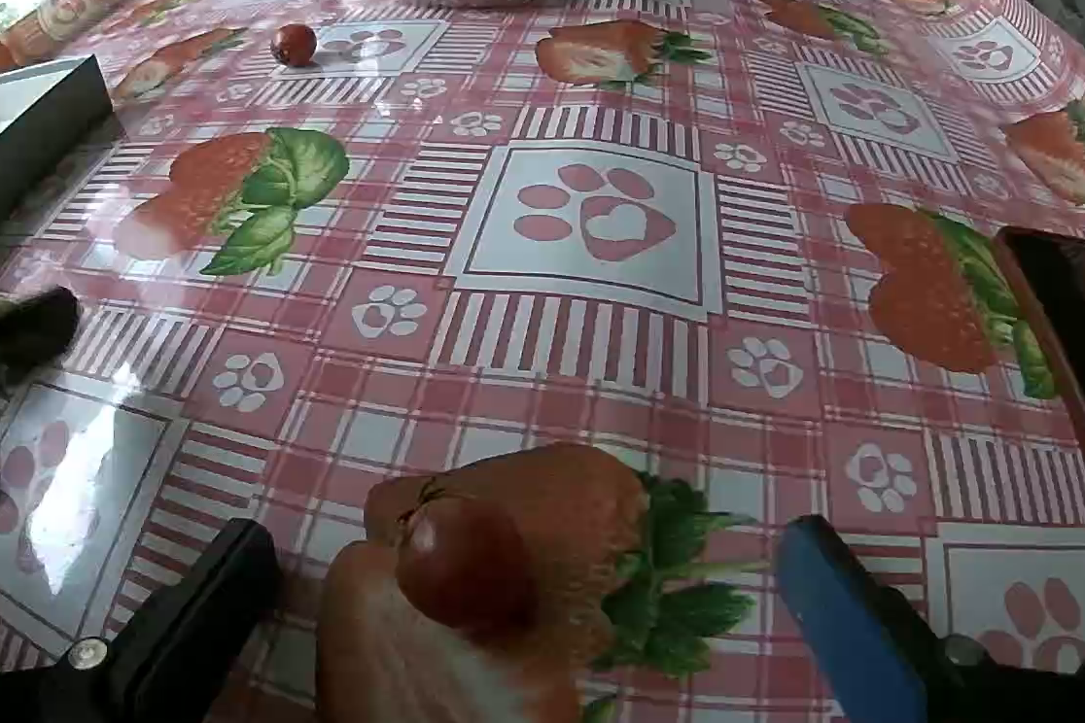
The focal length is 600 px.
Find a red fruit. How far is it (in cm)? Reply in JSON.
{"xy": [466, 571], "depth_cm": 9.4}
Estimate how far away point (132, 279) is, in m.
0.165
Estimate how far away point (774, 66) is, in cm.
25.0
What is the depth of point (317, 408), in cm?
13.6
